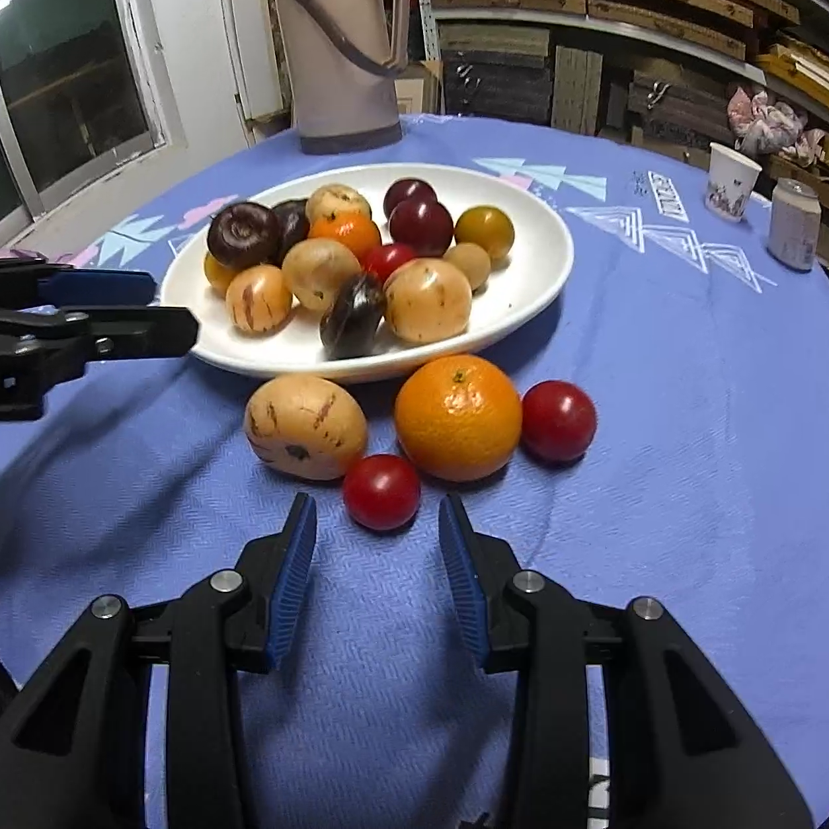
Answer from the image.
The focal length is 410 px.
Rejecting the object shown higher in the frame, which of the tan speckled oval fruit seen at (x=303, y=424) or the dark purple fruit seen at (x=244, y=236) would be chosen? The tan speckled oval fruit
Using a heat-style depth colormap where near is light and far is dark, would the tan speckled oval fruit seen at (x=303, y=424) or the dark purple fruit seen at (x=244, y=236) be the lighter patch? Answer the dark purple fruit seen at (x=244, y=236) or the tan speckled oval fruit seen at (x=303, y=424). The tan speckled oval fruit
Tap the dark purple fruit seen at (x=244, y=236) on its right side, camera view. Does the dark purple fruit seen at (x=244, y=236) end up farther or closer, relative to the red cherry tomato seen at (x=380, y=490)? Farther
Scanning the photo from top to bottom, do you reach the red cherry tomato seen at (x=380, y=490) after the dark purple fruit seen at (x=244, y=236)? Yes
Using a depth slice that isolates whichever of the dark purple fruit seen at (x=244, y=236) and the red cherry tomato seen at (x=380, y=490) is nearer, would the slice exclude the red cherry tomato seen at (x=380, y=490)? No
